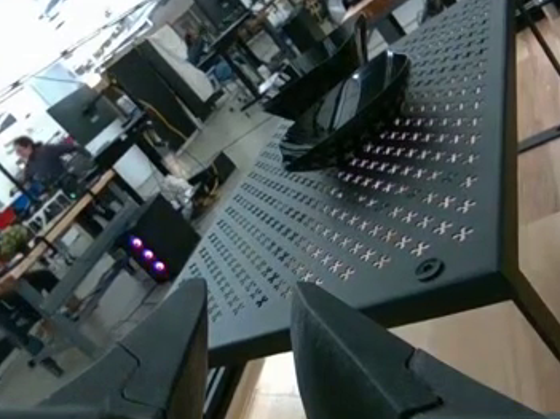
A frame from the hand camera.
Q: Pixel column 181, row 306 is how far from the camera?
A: 8.8 cm
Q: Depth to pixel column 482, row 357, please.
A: 31.4 cm
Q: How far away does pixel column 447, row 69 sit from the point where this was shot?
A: 30.4 cm
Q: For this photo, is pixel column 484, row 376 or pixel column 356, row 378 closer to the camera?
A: pixel column 356, row 378
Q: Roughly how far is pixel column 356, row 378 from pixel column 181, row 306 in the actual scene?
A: 3.2 cm
